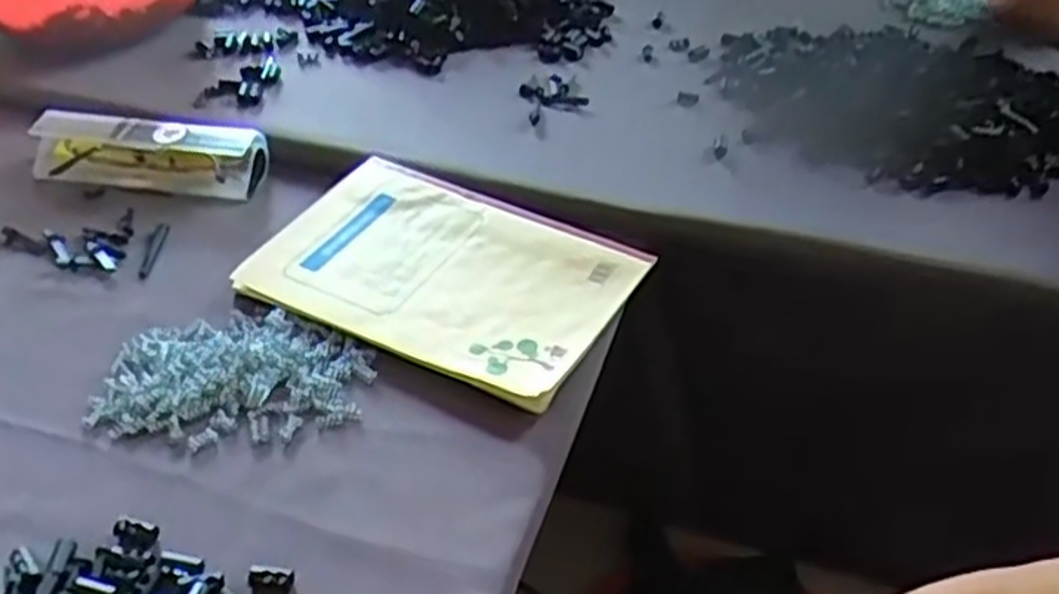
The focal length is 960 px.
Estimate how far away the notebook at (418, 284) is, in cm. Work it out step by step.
Opposite edges: (231, 279), (655, 257)
Physical size ≈ 24.7 cm
Size in pixels = √((655 − 231)² + (279 − 257)²) = 425 px
Distance = focal length × physical size ÷ size in pixels = 960 × 24.7 ÷ 425 = 55.8 cm
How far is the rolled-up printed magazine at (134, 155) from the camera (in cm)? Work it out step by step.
Opposite edges: (28, 134), (269, 158)
Physical size ≈ 16.2 cm
Size in pixels = √((269 − 28)² + (158 − 134)²) = 242 px
Distance = focal length × physical size ÷ size in pixels = 960 × 16.2 ÷ 242 = 64.3 cm
